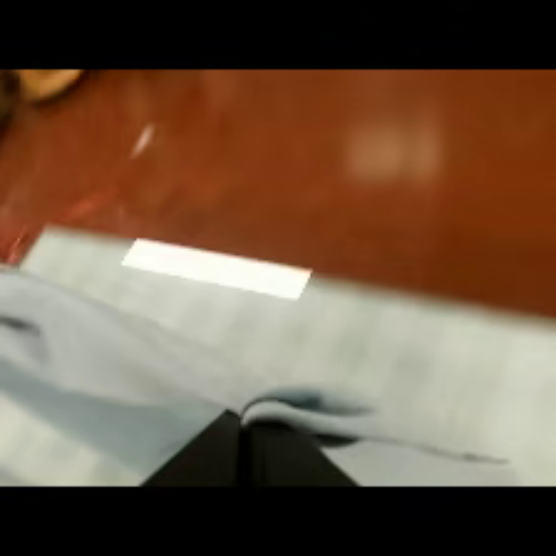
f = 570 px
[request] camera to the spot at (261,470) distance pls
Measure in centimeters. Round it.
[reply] 15 cm.
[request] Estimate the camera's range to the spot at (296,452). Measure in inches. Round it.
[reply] 6 in.
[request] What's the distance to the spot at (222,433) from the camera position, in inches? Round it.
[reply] 6 in.
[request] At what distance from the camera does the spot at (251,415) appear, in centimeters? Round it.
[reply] 18 cm.
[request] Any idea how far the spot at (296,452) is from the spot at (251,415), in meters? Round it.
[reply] 0.03 m.
